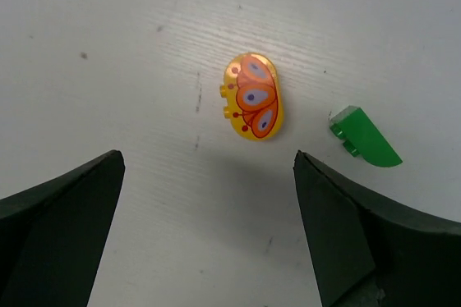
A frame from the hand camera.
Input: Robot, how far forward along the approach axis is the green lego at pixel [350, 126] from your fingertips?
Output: About 5.8 centimeters
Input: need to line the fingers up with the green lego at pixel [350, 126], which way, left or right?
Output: Right
